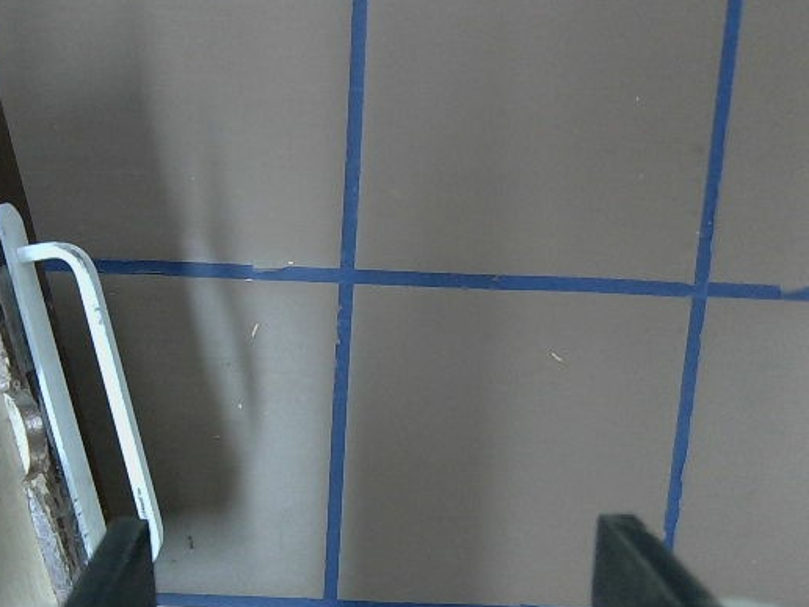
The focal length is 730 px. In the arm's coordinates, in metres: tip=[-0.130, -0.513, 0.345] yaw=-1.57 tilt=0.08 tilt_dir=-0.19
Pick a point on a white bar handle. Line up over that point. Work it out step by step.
White bar handle: at (22, 256)
Spot straight below the gripper: (340, 351)
Error right in the picture ≈ -0.146 m
Error up in the picture ≈ 0.063 m
Picture right, in the arm's axes = (cos(yaw), sin(yaw)) = (cos(-1.57), sin(-1.57)) = (0.001, -1.000)
Picture up, in the arm's axes = (-sin(yaw), cos(yaw)) = (1.000, 0.001)
Move = error right × picture right + error up × picture up = -0.146 × (0.001, -1.000) + 0.063 × (1.000, 0.001) = (0.063, 0.146) m
Target = tip + move = (-0.130, -0.513) + (0.063, 0.146) = (-0.067, -0.367) m
Length of the move = √(0.063² + 0.146²) = 0.159 m
Already lined up (within 0.02 m)? 0.159 ≥ 0.02, so no
